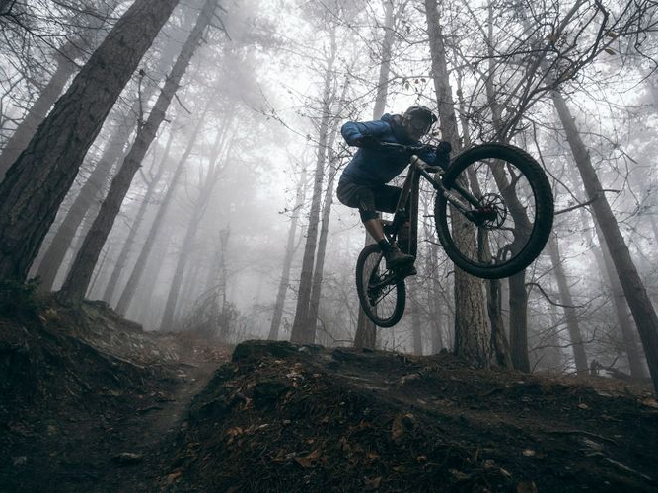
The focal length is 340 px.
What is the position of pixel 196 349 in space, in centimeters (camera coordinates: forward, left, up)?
(832, 329, -257)

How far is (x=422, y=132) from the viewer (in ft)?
12.3

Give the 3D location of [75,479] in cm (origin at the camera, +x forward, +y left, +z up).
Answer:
(277, 211, -194)

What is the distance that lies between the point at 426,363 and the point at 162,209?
54.8 feet

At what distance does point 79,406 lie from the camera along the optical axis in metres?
3.74

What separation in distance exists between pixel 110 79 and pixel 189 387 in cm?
486

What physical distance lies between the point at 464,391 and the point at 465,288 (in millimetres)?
1895

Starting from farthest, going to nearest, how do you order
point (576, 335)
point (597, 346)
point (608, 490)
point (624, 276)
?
point (597, 346) → point (576, 335) → point (624, 276) → point (608, 490)

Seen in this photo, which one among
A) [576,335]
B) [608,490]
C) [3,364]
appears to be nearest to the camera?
[608,490]

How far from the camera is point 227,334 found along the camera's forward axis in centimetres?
1134

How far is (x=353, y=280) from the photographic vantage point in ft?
59.9

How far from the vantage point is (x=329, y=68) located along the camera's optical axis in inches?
527

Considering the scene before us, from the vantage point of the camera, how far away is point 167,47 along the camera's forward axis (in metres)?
15.9

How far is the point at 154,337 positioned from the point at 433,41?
8.55m

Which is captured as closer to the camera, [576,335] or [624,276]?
[624,276]

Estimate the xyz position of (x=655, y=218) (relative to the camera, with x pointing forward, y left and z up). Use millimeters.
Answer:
(28629, -27489, 2368)

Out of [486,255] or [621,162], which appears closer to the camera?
[486,255]

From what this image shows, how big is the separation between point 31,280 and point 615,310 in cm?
2147

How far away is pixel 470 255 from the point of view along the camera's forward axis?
522 cm

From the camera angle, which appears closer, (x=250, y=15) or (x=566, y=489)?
(x=566, y=489)

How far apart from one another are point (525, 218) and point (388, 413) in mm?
4835

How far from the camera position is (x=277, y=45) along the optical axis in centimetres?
1310

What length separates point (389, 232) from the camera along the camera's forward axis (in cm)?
409
